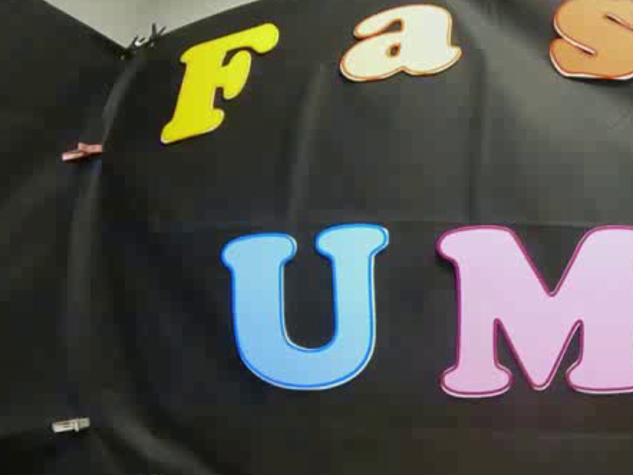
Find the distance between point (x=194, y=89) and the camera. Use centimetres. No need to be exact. 110 cm
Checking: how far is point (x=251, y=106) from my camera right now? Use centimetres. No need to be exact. 101 cm
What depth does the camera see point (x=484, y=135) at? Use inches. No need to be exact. 31 in
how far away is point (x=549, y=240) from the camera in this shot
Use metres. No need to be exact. 0.71 m
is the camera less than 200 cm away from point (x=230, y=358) yep
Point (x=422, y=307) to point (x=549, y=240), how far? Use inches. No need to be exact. 10 in
